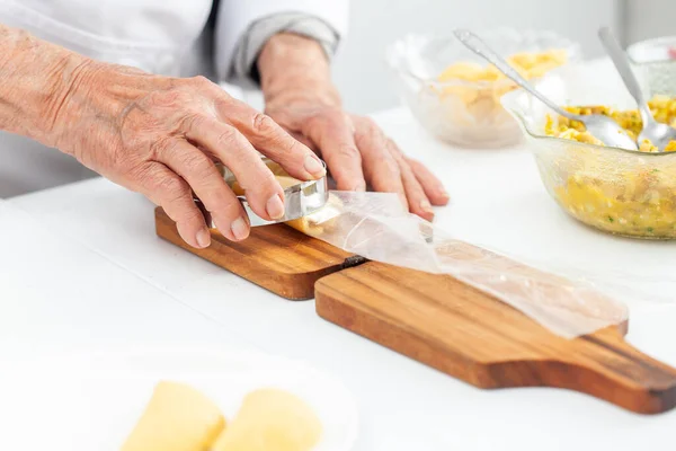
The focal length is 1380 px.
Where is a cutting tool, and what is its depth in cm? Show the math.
Location: (292, 196)
Edge pixels: (194, 199), (328, 194)
Size in pixels = √((328 - 194)² + (199 - 194)²) = 134 px
Actual size ≈ 8.8 cm
Depth = focal length · actual size / size in pixels = 1380 · 8.8 / 134 = 90.6 cm
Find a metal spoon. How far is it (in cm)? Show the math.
Location: (589, 122)
Edge pixels: (454, 32), (637, 149)
Size in pixels = √((637 - 454)² + (149 - 32)²) = 217 px
Actual size ≈ 15.7 cm
Depth = focal length · actual size / size in pixels = 1380 · 15.7 / 217 = 99.8 cm
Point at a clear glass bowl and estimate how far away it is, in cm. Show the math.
Location: (463, 96)
Edge pixels: (400, 94), (578, 58)
Size in pixels = √((578 - 400)² + (94 - 58)²) = 182 px
Actual size ≈ 15.0 cm
Depth = focal length · actual size / size in pixels = 1380 · 15.0 / 182 = 113.7 cm
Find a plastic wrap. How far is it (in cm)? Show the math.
Location: (459, 259)
Edge pixels: (293, 222), (624, 320)
Size in pixels = √((624 - 293)² + (320 - 222)²) = 345 px
Actual size ≈ 21.5 cm
Depth = focal length · actual size / size in pixels = 1380 · 21.5 / 345 = 86.0 cm
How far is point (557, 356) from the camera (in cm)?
74.6
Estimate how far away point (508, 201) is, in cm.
101.3
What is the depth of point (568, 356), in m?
0.745
